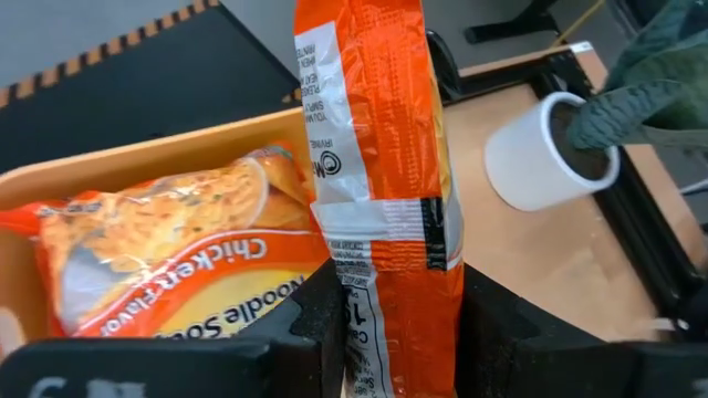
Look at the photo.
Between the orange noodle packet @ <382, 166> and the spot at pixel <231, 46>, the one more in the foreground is the orange noodle packet @ <382, 166>.
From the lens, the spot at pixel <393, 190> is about 2.8 inches away.
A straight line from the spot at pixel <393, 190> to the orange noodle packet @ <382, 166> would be 0.2 inches long.
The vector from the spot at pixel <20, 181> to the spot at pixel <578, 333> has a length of 7.6 inches.
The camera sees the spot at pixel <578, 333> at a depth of 2.4 inches.
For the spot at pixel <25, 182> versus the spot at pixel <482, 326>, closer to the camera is the spot at pixel <482, 326>.
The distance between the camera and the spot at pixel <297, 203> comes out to 7.1 inches.
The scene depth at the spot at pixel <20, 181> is 5.6 inches.
